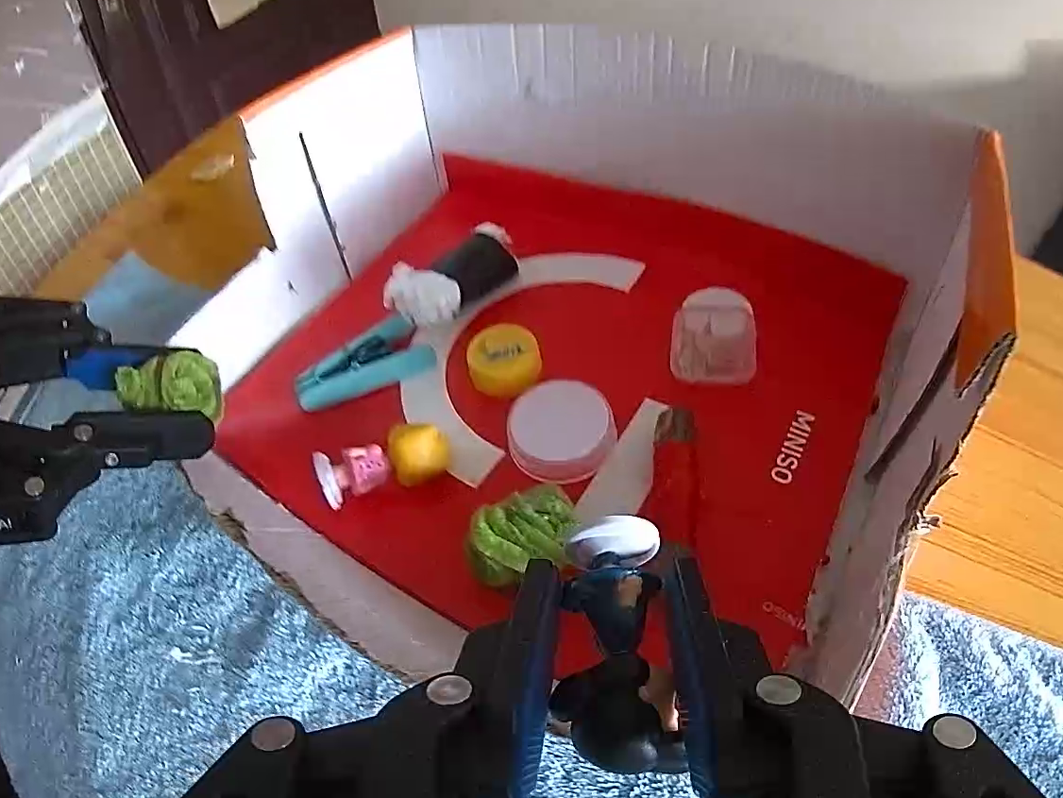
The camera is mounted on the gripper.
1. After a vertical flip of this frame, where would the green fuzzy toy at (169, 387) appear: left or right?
left
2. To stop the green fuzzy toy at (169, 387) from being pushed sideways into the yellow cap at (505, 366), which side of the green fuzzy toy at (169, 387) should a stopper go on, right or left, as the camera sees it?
right
